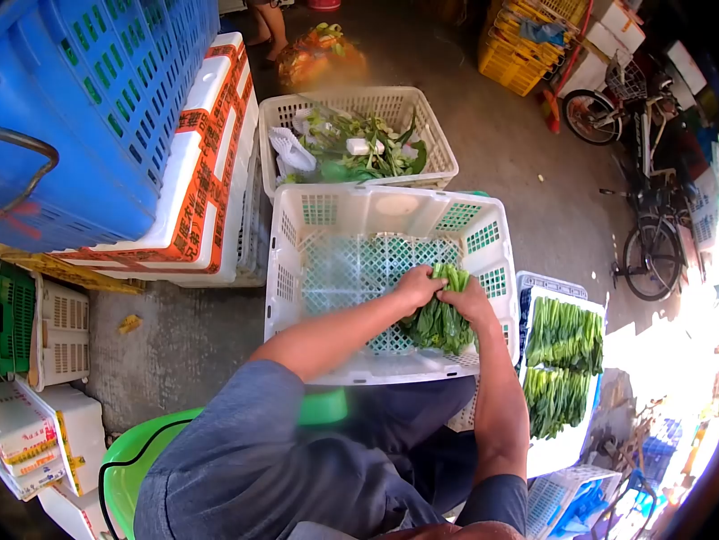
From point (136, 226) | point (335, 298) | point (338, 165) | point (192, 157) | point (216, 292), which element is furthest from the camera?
point (216, 292)

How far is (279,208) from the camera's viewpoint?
1.556 ft

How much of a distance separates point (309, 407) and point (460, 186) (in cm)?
115.1

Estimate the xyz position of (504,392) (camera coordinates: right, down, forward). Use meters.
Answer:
(0.234, 0.196, 0.365)

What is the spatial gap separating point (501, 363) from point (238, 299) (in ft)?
2.764

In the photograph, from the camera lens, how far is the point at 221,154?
0.492 metres

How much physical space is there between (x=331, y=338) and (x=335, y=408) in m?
0.151

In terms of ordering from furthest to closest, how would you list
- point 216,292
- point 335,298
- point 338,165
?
point 216,292, point 338,165, point 335,298

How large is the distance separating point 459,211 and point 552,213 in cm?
104.6

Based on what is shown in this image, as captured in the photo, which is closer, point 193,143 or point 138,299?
point 193,143

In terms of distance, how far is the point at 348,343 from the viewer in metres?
0.415

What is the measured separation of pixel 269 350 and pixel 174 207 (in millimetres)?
258

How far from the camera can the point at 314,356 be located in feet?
1.210

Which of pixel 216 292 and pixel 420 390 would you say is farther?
pixel 216 292

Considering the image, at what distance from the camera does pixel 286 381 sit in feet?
0.938

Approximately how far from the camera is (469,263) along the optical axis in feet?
2.133

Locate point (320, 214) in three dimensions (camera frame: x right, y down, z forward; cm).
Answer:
(-8.3, -11.9, 58.3)

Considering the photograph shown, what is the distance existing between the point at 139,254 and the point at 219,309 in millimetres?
597

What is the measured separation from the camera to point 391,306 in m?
0.471

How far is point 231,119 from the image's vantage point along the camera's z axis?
0.512 m

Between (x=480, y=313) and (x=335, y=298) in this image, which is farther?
(x=335, y=298)

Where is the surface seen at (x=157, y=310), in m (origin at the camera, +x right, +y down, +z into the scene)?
(-0.783, 0.166, 0.858)

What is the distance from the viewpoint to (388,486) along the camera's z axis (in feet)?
0.813
